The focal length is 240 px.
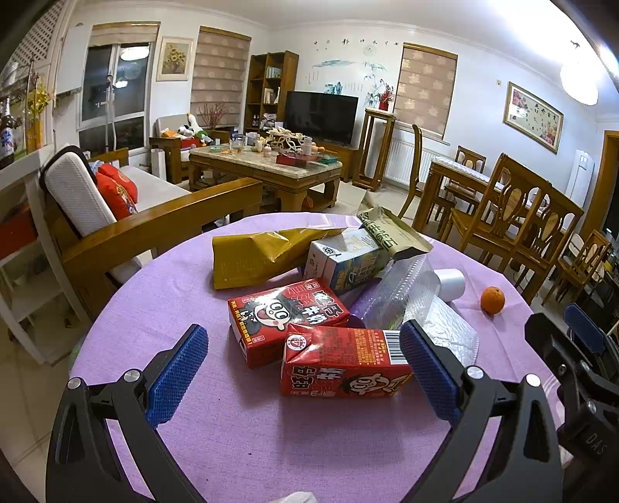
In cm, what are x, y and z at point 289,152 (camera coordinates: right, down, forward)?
(-13.8, -96.2, 200.6)

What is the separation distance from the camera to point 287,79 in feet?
10.585

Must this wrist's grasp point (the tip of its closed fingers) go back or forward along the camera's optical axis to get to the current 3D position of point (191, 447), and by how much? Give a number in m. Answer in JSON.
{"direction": "back", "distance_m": 0.026}

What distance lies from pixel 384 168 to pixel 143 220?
10.406ft

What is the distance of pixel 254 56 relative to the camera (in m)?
3.138

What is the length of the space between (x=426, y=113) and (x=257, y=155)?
255.6cm

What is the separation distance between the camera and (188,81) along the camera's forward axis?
8.445ft

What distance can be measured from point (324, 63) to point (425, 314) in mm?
4353

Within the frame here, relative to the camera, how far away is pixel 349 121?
2.967m

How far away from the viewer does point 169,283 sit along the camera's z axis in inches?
8.76

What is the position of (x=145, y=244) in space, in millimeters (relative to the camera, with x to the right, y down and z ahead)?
(-496, -45, 622)

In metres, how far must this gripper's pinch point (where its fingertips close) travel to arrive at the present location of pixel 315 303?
0.055

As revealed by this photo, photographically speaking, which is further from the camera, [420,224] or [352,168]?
[352,168]

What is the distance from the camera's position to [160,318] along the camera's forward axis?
0.183 m

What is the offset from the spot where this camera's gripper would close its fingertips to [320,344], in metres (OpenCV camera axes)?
(0.010, 0.017, 0.008)

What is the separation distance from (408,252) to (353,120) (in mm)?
3395

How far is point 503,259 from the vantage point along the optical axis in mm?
1237

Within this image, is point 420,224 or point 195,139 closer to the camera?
point 420,224

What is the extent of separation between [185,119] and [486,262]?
4.219 m

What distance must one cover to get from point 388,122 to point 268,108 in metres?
2.189

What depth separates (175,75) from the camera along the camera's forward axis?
234.3 cm

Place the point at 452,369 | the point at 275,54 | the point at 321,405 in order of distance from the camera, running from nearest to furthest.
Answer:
the point at 452,369
the point at 321,405
the point at 275,54

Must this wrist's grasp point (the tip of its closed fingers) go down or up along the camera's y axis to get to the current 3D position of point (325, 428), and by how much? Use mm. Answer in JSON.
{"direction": "down", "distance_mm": 81}

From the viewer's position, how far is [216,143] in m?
2.948

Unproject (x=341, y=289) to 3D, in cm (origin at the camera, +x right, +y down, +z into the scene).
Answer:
(3.5, 2.9, 22.4)

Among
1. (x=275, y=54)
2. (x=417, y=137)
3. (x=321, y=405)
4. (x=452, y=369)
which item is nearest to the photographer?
(x=452, y=369)

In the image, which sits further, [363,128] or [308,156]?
[363,128]
